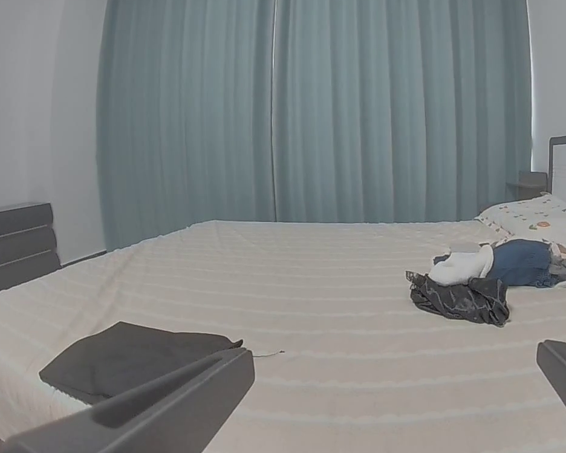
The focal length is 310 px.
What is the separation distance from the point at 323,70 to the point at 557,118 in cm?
144.7

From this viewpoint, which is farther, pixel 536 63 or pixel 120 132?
pixel 120 132

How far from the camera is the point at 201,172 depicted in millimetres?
2285

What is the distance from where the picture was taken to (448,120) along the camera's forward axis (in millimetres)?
1660

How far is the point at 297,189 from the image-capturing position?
208.3 centimetres

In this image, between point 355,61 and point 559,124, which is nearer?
point 559,124

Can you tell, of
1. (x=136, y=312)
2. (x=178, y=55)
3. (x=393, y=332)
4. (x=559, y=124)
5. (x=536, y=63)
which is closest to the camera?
(x=393, y=332)

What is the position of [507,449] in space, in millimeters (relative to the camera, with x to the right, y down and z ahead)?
(234, 272, 260)

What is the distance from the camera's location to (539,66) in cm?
127.0

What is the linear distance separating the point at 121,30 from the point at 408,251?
280.4 centimetres

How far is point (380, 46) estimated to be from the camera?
1707 mm

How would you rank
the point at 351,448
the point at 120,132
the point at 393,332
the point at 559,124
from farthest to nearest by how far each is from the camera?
the point at 120,132 > the point at 559,124 > the point at 393,332 > the point at 351,448

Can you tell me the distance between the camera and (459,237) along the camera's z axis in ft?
3.76

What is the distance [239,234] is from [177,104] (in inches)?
49.84

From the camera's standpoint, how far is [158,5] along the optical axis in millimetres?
2177

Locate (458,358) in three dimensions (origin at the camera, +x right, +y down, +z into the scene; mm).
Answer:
(281, 233, 456)

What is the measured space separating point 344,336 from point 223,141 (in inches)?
72.97

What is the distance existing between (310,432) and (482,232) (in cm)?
115.9

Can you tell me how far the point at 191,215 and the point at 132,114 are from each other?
94.0cm

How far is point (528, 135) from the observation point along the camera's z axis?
1510mm

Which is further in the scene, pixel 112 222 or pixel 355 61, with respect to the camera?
pixel 112 222

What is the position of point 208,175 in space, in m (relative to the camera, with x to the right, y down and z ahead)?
(-0.536, -0.352, 2.271)

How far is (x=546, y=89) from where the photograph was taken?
4.053 ft
